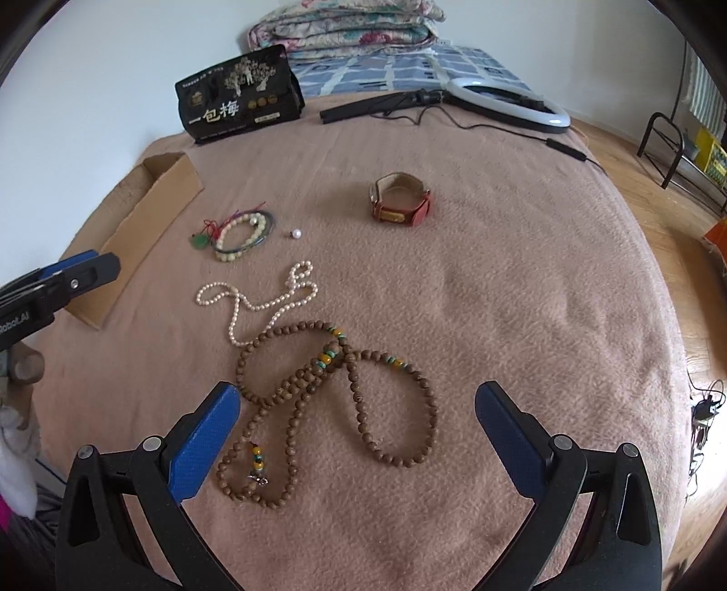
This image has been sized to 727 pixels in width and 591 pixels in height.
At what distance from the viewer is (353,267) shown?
0.716 feet

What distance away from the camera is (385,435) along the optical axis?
15.5 cm

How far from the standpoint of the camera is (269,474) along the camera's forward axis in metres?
0.15

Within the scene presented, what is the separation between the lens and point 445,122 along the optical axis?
0.34 metres

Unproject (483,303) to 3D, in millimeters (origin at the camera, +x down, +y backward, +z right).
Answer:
(1, -189, 91)

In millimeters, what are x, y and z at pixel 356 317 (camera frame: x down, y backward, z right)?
(11, -197, -2)

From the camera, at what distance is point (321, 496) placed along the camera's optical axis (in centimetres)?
13.9

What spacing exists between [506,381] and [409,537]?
0.382 feet

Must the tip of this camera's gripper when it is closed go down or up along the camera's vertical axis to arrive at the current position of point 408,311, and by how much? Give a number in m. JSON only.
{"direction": "up", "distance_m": 0.030}

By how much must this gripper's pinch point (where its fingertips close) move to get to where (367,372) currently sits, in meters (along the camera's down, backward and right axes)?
(0.009, -0.047, 0.004)

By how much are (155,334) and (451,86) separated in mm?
580

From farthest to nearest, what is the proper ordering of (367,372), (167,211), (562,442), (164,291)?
(167,211)
(164,291)
(367,372)
(562,442)

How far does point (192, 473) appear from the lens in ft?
0.21

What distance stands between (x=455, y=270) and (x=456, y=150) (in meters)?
0.19

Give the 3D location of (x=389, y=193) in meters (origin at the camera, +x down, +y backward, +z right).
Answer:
(-0.106, -0.258, 0.030)

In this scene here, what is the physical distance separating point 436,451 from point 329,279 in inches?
5.75

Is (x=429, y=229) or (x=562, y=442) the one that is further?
(x=429, y=229)

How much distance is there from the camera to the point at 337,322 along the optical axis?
0.20 m

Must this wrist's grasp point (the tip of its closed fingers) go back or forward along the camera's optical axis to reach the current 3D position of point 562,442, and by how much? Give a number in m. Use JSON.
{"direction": "back", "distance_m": 0.069}

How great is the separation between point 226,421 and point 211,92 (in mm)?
541

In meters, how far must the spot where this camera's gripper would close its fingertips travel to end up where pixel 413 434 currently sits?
0.06

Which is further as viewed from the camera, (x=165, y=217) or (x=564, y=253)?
(x=165, y=217)

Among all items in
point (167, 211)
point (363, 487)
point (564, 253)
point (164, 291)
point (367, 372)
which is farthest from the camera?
point (167, 211)

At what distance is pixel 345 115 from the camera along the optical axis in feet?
1.22

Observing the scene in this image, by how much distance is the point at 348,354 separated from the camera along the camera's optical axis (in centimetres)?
17.4

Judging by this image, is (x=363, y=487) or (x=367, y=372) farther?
(x=367, y=372)

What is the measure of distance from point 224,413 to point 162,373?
157 millimetres
